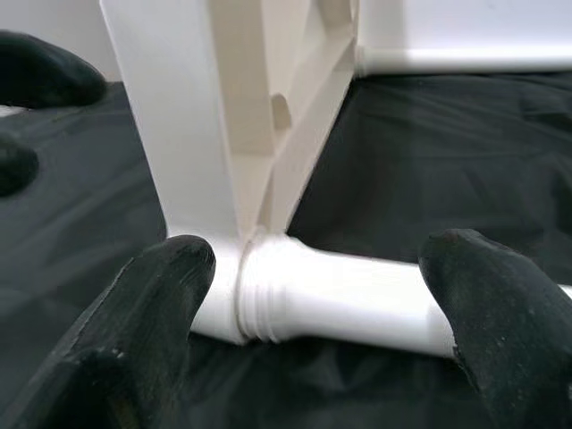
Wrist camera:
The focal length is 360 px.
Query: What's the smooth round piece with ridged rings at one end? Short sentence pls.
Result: It's a white tube or rod that meets the upright part at its ringed end.
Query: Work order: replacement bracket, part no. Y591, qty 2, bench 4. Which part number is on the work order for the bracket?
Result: Part no. Y591
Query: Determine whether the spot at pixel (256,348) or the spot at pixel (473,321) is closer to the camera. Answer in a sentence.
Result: Measured from the camera, the closer of the spot at pixel (256,348) and the spot at pixel (473,321) is the spot at pixel (473,321).
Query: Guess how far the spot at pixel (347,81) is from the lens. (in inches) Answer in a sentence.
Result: From the look of it, the spot at pixel (347,81) is 16.6 in from the camera.
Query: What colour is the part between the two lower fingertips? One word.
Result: White
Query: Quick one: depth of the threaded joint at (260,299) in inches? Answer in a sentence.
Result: Seen from the camera, the threaded joint at (260,299) lies at a depth of 5.7 in.
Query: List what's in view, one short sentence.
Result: Black gripper fingers, a white frame-like part with a white tube, and a dark sheet underneath.
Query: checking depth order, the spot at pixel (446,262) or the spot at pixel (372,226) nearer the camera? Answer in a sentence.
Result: Of the spot at pixel (372,226) and the spot at pixel (446,262), the one nearer the lens is the spot at pixel (446,262).
